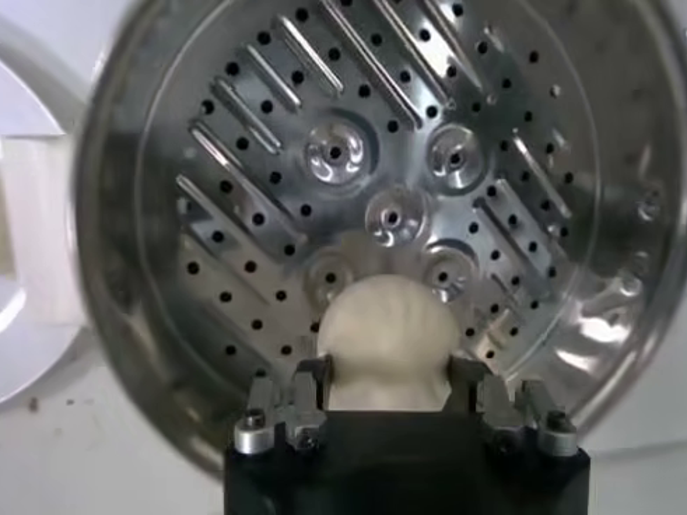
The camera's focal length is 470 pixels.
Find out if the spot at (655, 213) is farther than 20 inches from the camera no
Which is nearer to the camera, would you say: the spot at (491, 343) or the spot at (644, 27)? the spot at (644, 27)
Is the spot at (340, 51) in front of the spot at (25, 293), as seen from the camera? no
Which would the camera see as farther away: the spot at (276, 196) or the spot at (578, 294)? the spot at (578, 294)
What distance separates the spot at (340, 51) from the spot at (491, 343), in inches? 7.8 inches
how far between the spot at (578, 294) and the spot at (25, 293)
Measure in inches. 11.8 inches
